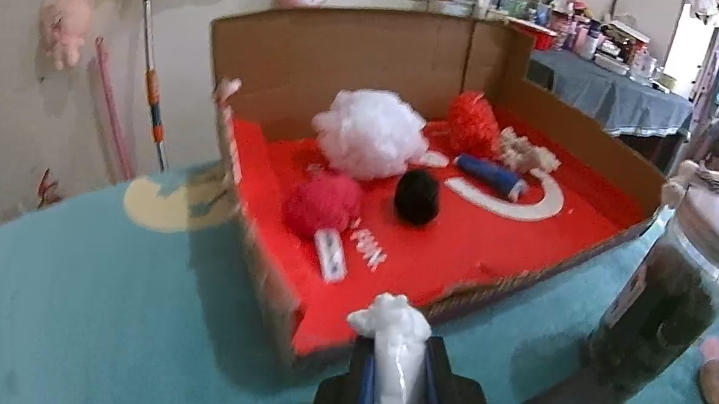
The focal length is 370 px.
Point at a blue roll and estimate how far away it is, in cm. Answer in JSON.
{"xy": [492, 177], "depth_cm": 33.8}
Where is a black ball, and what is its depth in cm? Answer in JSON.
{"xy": [417, 196], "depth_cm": 27.1}
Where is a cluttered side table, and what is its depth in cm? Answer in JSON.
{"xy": [609, 89], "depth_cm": 88.7}
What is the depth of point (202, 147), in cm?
114.4
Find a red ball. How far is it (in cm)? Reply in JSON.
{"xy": [322, 201], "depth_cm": 24.1}
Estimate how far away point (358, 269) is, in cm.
24.5
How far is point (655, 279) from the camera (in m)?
0.16
